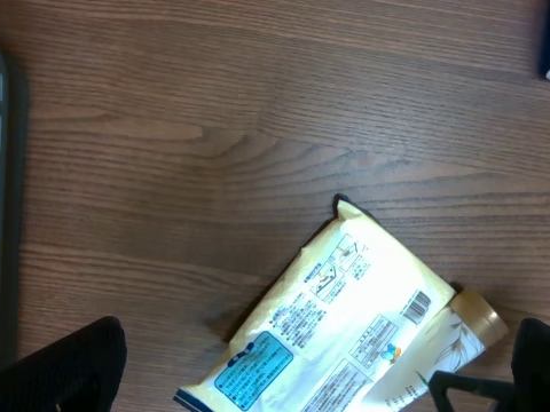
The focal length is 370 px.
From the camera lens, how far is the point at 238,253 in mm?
343

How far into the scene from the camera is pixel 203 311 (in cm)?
34.8

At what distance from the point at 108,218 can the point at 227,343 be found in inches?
6.16

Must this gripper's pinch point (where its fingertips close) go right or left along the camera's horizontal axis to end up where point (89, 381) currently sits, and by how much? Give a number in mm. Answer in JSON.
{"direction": "left", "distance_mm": 49}

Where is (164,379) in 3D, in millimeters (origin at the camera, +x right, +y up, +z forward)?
(-102, -161, 355)

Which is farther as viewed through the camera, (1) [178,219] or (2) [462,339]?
(1) [178,219]

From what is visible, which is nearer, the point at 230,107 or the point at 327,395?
the point at 327,395

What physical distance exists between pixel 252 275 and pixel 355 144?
0.495 feet

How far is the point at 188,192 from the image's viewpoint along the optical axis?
341mm

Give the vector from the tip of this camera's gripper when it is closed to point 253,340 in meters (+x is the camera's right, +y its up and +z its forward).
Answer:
(-0.026, -0.078, 0.217)

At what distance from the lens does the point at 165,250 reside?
0.35 metres

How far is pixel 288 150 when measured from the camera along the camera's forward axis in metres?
0.33

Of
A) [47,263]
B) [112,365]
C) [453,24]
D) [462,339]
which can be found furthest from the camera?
[47,263]

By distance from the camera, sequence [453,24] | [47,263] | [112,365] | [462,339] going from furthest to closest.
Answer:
[47,263]
[453,24]
[462,339]
[112,365]

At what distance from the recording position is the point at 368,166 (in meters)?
0.33

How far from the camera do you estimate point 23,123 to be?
33.8 centimetres

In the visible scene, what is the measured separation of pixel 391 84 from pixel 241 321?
255mm

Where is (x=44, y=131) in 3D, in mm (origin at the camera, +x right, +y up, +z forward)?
(-200, 65, 344)

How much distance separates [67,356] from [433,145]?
1.060 feet

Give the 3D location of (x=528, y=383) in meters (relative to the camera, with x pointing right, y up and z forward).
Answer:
(0.060, -0.042, 0.081)

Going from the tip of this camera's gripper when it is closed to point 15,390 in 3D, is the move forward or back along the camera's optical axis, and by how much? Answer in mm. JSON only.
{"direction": "back", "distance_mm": 30}

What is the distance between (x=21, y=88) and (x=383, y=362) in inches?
14.84

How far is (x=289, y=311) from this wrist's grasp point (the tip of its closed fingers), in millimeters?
229

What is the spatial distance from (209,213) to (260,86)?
12.2 centimetres

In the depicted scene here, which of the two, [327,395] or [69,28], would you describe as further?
[69,28]

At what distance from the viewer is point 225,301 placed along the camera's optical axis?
13.65 inches

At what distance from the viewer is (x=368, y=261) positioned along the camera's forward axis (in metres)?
0.31
